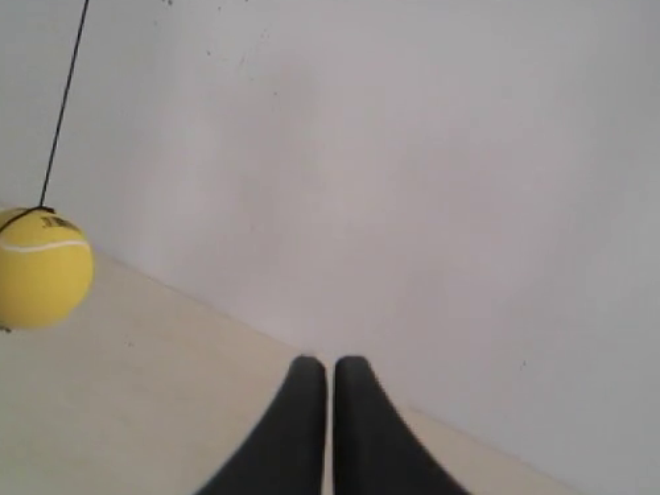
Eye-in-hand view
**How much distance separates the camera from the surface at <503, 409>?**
The camera is 67 cm from the surface at <503, 409>.

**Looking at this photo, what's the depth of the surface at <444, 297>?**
Estimated at 66 cm.

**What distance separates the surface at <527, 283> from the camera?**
Maybe 62 cm.

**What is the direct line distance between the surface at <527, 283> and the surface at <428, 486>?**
Approximately 58 cm.

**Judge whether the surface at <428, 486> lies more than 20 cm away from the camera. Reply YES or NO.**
NO

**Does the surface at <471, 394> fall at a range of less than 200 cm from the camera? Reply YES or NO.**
YES

